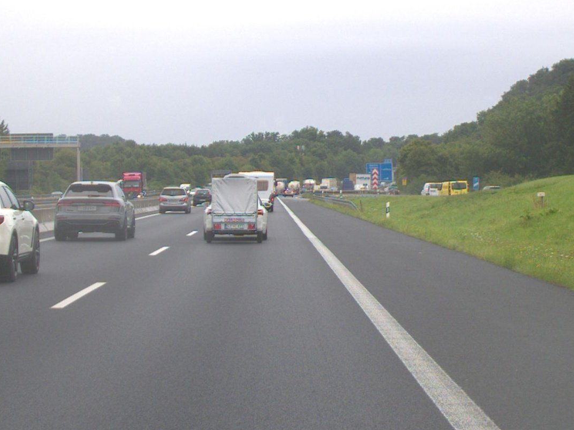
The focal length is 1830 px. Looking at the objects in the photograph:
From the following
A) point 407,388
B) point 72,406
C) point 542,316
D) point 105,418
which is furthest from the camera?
point 542,316

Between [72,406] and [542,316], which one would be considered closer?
[72,406]

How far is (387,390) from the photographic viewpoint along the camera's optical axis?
13.8 m

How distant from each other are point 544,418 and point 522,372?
2.65 metres

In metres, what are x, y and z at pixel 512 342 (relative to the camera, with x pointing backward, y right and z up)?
(-18.13, 2.24, -1.26)

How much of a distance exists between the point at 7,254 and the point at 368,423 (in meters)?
16.0

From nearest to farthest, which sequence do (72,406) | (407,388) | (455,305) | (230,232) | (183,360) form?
(72,406) < (407,388) < (183,360) < (455,305) < (230,232)

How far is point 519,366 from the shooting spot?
1569 cm

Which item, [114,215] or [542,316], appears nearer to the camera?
[542,316]

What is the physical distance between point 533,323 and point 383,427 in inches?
354

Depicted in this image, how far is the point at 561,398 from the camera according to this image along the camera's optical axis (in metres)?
13.4

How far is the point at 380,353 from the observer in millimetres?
16747

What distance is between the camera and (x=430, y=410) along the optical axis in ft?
40.9

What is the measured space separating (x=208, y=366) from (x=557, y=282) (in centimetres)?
1429

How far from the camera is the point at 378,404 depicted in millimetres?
12922

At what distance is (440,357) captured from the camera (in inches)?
645

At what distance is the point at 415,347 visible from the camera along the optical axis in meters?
17.4

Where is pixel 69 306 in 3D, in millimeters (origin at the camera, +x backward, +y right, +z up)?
(-22624, -2695, -1130)

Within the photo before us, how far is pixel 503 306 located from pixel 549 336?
183 inches

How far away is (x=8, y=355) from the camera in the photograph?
53.5 ft

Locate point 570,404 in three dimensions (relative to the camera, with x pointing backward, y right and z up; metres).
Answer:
(-12.81, 1.98, -1.32)

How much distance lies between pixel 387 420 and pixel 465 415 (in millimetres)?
626

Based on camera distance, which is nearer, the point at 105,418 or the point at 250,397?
the point at 105,418
